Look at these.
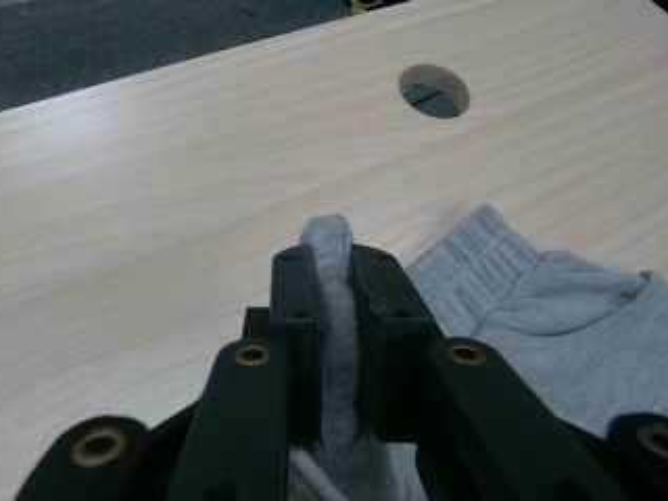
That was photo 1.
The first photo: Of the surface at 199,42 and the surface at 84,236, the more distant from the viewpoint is the surface at 199,42.
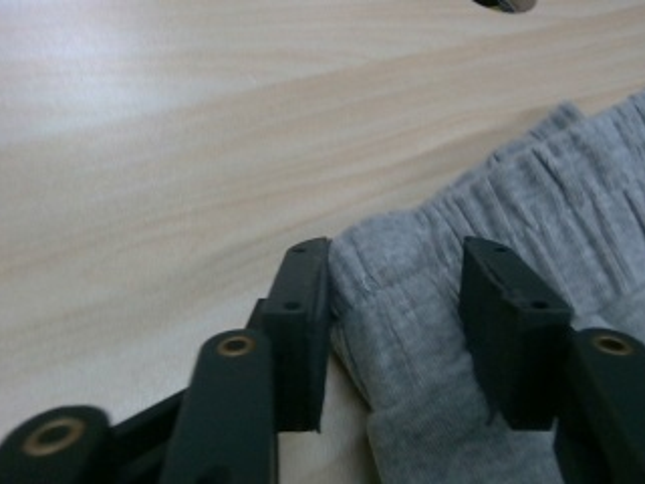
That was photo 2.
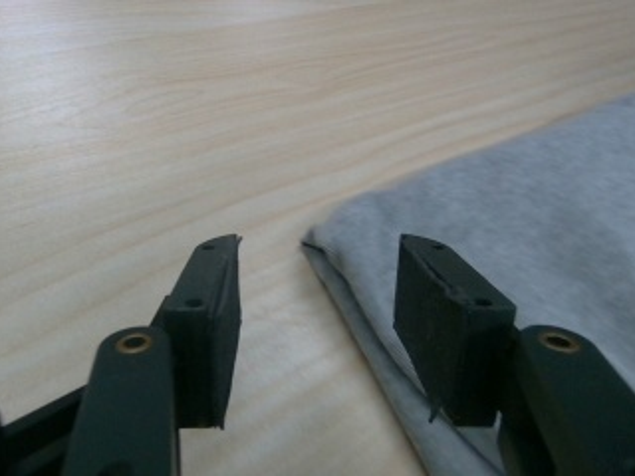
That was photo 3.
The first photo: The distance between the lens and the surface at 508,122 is 31.1 centimeters.
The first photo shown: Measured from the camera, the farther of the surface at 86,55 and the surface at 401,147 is the surface at 86,55.
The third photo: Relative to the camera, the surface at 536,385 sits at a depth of 6.2 centimeters.
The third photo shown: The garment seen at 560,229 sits 19.3 centimeters from the camera.
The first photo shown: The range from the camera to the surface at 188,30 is 120.7 centimeters.
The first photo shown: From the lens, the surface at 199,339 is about 20.5 centimeters away.
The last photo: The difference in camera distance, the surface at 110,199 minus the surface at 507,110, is -8.8 centimeters.
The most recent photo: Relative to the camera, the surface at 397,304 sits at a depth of 10.1 centimeters.
